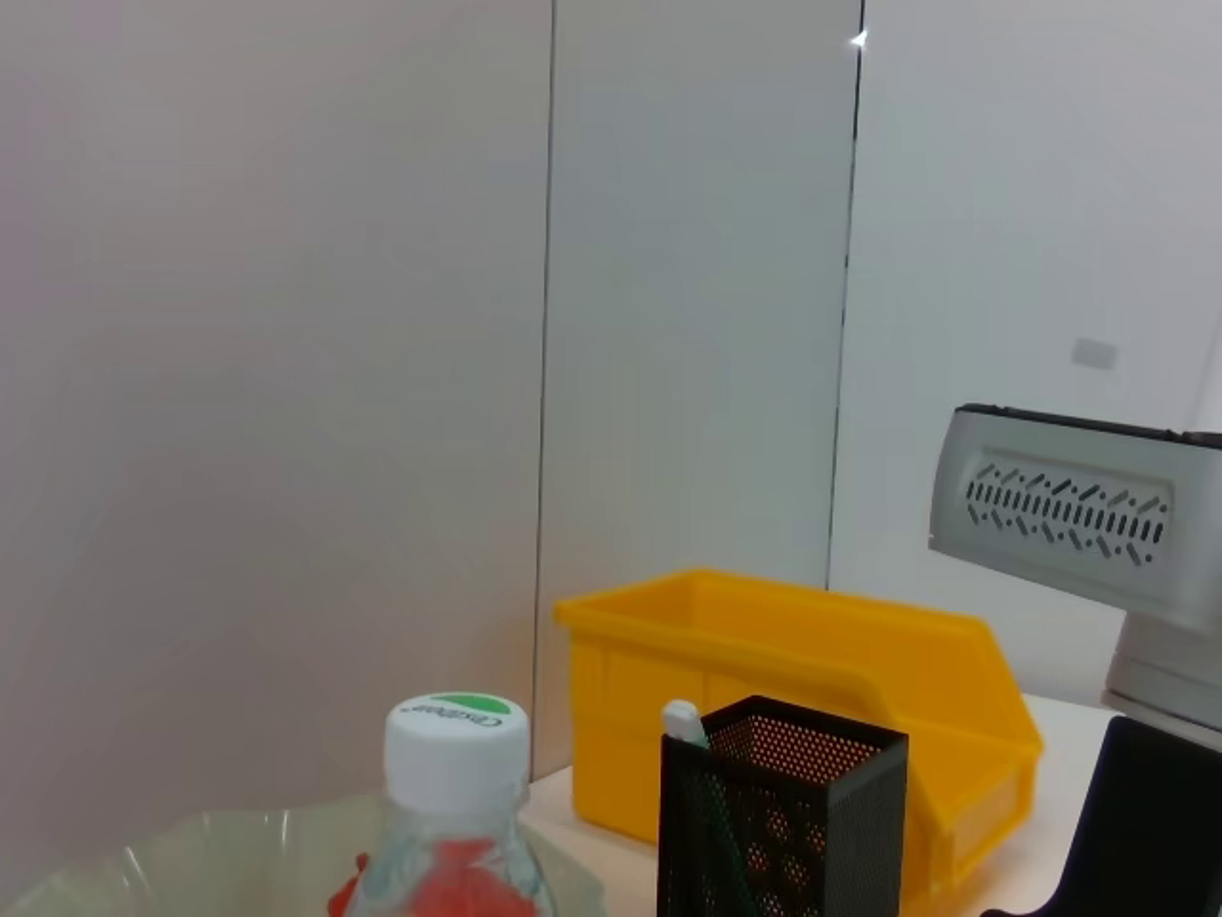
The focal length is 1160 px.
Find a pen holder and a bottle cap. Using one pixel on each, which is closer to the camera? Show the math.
Pen holder: pixel (783, 816), depth: about 41.8 cm
Bottle cap: pixel (455, 746), depth: about 24.0 cm
Depths: 24.0 < 41.8
Closer to the camera: bottle cap
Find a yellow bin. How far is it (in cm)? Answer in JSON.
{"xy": [711, 639], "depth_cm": 55.2}
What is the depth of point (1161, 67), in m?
0.839
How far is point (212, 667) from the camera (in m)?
0.489
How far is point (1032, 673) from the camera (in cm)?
92.7
